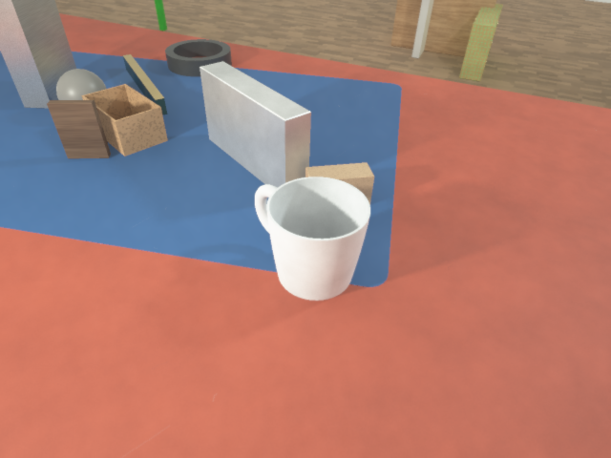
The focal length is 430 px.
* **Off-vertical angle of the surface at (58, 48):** 0 degrees
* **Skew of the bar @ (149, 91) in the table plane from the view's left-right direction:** 60 degrees
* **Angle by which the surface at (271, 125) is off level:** 90 degrees
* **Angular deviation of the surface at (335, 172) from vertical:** 90 degrees
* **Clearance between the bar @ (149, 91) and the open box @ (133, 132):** 2.4 centimetres
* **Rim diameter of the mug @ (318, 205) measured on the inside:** 7.1 centimetres
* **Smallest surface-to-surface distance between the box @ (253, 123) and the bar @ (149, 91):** 9.1 centimetres
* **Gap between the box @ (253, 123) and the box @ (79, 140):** 11.0 centimetres
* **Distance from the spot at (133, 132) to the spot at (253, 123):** 15.1 centimetres
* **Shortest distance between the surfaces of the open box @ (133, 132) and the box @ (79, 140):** 1.0 centimetres
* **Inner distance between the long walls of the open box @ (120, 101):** 5.0 centimetres
